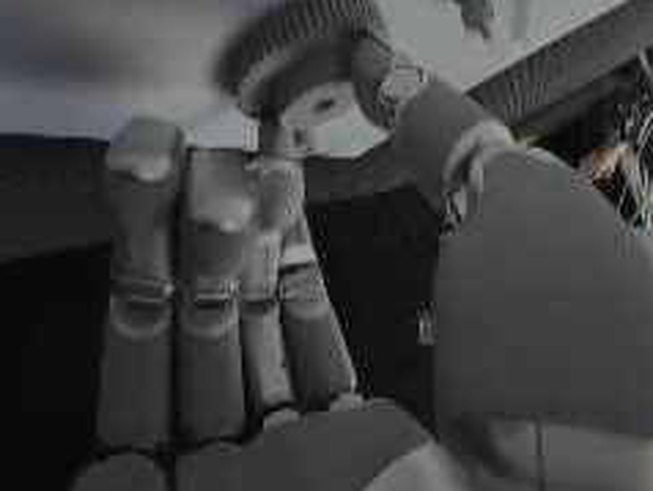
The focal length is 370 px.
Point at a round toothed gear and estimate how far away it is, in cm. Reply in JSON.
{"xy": [292, 67], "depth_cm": 12.1}
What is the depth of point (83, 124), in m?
0.107
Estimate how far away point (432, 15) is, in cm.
15.3
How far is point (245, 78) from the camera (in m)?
0.117
